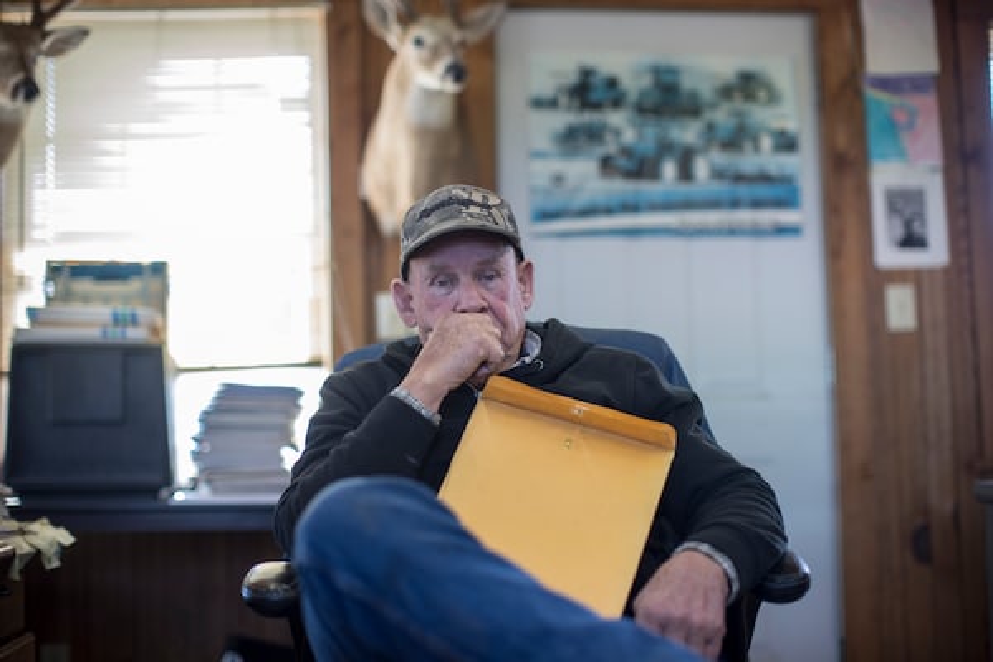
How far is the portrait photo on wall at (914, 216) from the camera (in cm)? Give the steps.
Endpoints: (908, 165), (908, 268)
Physical size ≈ 30.7 cm
Size in pixels = 268 − 165 = 103 px
Focal length ≈ 960 px
Depth = focal length × physical size / size in pixels = 960 × 30.7 / 103 = 286.1 cm
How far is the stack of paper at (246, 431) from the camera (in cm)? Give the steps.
Endpoints: (191, 449), (297, 449)
Physical size ≈ 21.7 cm
Size in pixels = 297 − 191 = 106 px
Depth = focal length × physical size / size in pixels = 960 × 21.7 / 106 = 196.5 cm
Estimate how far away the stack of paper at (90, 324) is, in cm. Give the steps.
Endpoints: (17, 331), (165, 334)
Physical size ≈ 29.9 cm
Size in pixels = √((165 − 17)² + (334 − 331)²) = 148 px
Depth = focal length × physical size / size in pixels = 960 × 29.9 / 148 = 193.9 cm
